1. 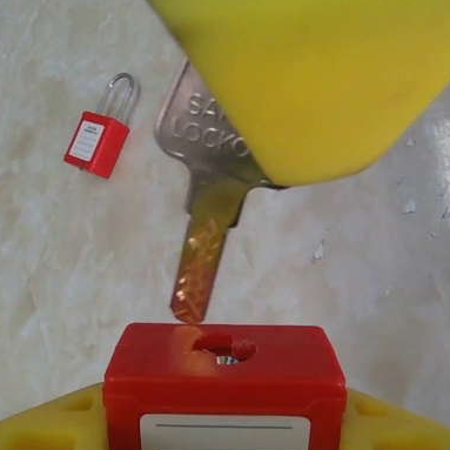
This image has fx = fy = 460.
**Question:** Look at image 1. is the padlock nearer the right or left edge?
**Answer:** left

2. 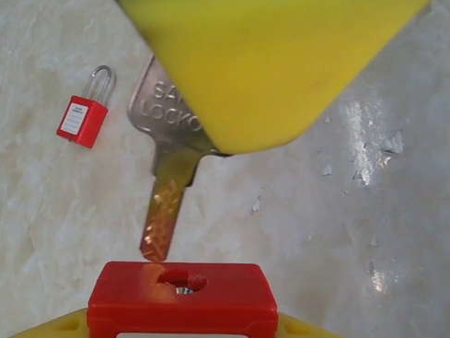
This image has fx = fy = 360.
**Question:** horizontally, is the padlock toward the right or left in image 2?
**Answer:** left

